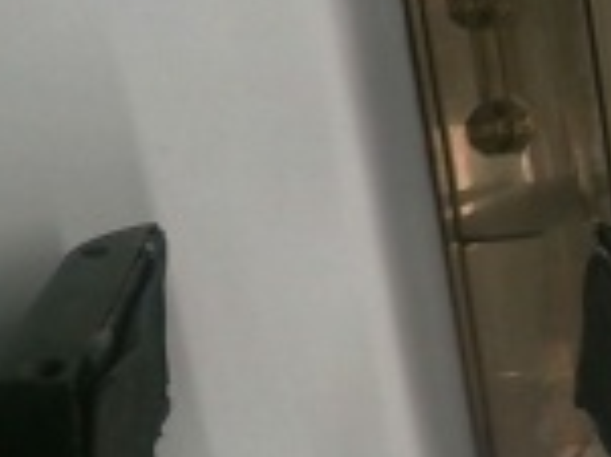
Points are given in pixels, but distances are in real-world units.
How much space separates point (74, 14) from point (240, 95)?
0.110ft

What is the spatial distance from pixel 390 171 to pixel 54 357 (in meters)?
0.12

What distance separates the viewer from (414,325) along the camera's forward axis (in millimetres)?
179

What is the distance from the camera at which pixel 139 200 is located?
0.12m

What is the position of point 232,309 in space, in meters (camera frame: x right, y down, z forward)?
(-0.011, 0.012, 0.133)

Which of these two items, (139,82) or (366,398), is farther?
(366,398)

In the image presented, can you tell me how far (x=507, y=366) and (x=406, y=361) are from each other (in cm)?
2.7

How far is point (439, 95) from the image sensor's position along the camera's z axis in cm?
18.4

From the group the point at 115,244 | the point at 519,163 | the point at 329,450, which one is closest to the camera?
the point at 115,244

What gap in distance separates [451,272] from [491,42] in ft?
0.16

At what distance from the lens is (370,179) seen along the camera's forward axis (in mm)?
169

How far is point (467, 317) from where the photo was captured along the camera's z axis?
190 millimetres

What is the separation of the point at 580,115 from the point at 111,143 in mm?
97

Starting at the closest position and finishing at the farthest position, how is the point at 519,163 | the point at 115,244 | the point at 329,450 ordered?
1. the point at 115,244
2. the point at 329,450
3. the point at 519,163

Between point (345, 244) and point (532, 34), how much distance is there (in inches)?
2.23

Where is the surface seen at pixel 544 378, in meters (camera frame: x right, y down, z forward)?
(0.050, 0.032, 0.185)

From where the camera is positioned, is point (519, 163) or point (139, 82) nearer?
point (139, 82)

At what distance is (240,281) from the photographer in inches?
5.31

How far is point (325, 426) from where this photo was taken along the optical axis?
150 millimetres

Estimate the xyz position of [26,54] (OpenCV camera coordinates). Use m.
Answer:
(-0.033, -0.021, 0.105)

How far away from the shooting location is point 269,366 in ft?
0.46

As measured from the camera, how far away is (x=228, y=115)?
0.445ft
